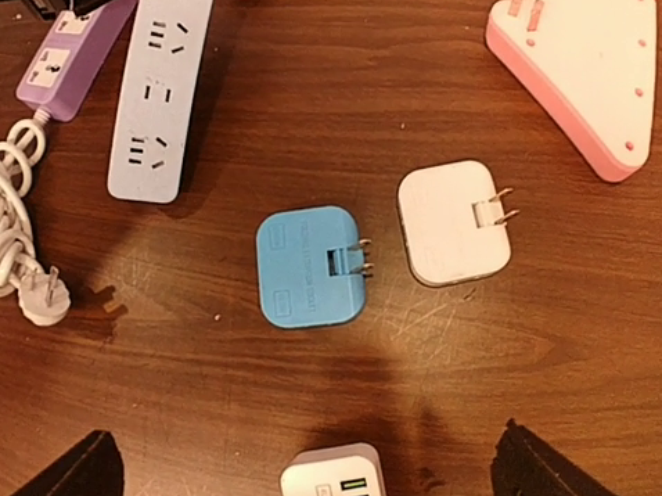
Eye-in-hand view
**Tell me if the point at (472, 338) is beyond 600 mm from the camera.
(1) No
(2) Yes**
(1)

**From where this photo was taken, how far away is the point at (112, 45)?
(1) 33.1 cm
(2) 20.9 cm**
(1)

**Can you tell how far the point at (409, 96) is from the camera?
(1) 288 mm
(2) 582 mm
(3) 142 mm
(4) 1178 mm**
(1)

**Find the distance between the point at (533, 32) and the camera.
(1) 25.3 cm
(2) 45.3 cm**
(1)

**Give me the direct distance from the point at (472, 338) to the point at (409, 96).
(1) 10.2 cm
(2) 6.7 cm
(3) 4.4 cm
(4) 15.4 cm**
(4)

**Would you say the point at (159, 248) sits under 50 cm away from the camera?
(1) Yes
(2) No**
(1)

